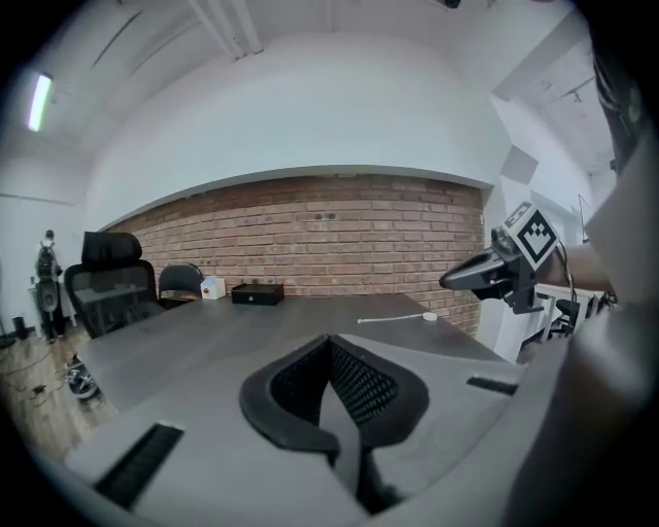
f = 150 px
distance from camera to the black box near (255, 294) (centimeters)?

71 centimeters.

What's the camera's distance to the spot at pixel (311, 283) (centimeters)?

86 centimeters.

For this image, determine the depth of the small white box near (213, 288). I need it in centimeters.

77 centimeters.

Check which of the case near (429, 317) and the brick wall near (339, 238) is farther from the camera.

The brick wall.

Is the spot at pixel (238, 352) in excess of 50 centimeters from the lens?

No.

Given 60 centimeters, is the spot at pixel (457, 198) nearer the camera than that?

No.

